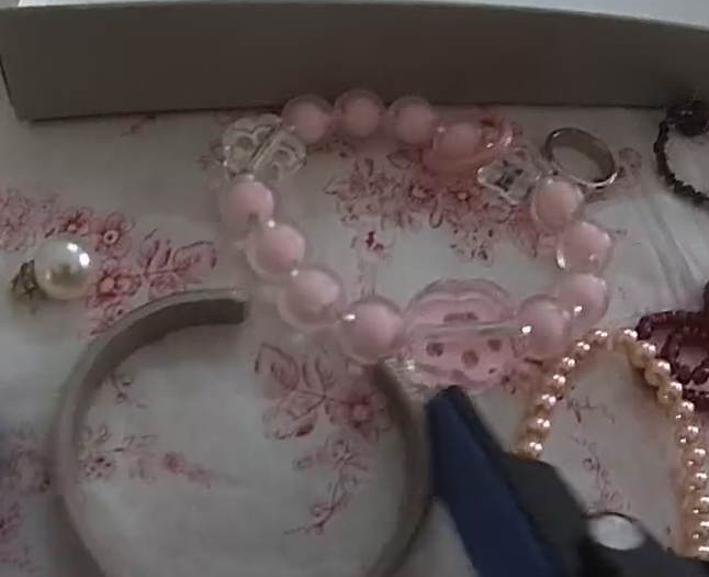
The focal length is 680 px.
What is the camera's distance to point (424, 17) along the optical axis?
0.475 feet

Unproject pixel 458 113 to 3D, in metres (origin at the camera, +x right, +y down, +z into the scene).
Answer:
(0.029, -0.045, 0.175)

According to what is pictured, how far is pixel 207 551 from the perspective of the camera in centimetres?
10.7

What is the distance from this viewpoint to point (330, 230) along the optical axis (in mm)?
147

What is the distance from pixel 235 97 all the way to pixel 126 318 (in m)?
0.063

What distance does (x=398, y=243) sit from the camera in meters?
0.149

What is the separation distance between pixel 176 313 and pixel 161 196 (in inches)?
1.26

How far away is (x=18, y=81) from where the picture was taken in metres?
0.137

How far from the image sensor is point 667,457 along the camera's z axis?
0.433ft

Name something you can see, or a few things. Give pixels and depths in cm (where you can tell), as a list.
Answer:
- pearl pendant [56,269]: 12.2 cm
- pink bead bracelet [415,234]
- silver cuff bangle [243,466]
- silver ring [578,159]
- empty grey tray [430,58]: 15.7 cm

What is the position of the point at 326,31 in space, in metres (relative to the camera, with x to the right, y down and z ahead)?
(-0.005, -0.057, 0.144)

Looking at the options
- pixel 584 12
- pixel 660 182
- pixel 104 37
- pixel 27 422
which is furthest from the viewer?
pixel 660 182

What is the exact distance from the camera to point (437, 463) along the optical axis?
11.5cm

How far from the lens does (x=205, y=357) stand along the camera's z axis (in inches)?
4.97

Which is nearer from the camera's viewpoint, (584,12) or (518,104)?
(584,12)

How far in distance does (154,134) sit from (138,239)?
0.031 metres

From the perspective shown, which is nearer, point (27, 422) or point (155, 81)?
point (27, 422)

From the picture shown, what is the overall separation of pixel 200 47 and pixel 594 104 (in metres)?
0.116
